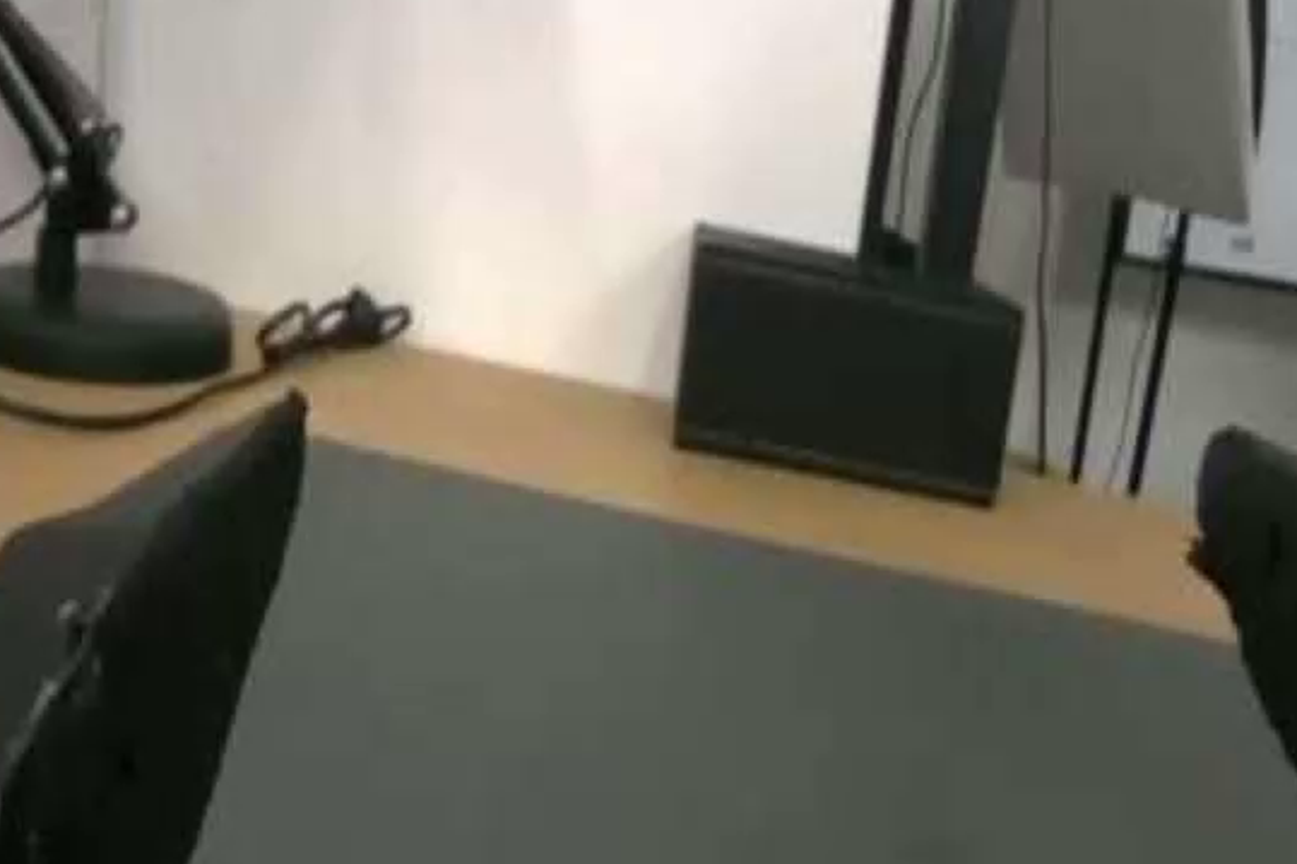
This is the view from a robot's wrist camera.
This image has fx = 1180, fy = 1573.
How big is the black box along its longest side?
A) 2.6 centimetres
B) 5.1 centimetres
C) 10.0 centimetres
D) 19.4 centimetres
D
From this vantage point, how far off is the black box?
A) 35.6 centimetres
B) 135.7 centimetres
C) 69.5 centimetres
C
